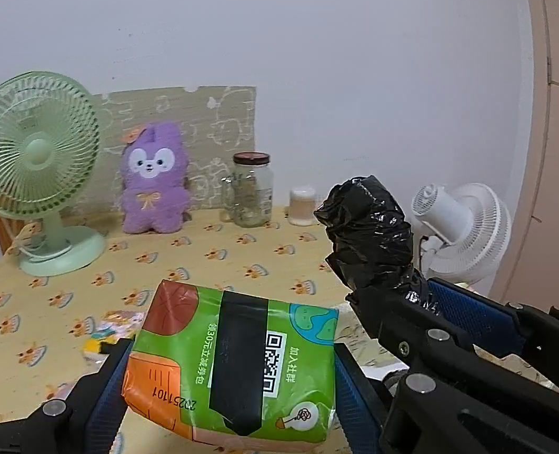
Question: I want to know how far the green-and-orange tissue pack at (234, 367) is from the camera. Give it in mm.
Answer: 99 millimeters

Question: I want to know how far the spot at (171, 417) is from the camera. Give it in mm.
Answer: 85 millimeters

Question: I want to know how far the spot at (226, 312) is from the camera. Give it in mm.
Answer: 113 millimeters

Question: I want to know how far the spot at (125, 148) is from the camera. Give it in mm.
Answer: 595 millimeters

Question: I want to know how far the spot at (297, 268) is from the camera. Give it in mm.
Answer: 504 millimeters

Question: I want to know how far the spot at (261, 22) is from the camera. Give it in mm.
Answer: 603 millimeters

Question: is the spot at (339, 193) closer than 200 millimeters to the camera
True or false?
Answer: True

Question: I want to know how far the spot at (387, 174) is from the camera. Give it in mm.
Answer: 837 millimeters

